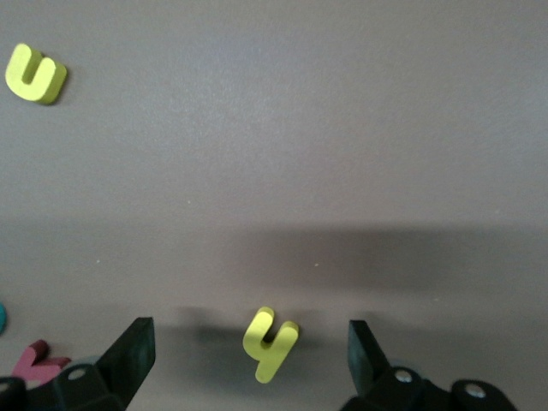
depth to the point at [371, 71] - 15.7 centimetres
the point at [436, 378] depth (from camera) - 16.5 centimetres
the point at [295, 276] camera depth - 16.8 centimetres
